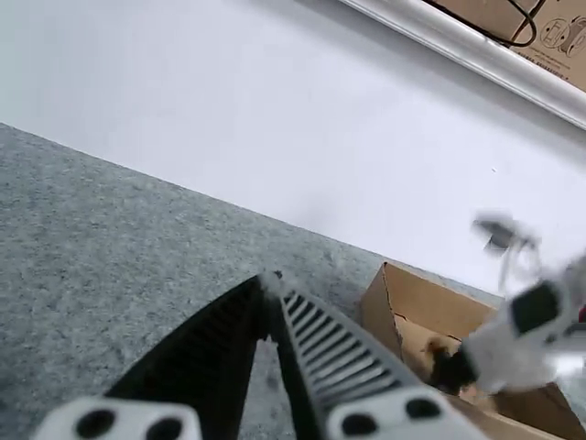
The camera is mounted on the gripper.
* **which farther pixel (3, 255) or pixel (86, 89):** pixel (86, 89)
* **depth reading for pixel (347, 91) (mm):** 452
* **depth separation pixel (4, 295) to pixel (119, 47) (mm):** 152
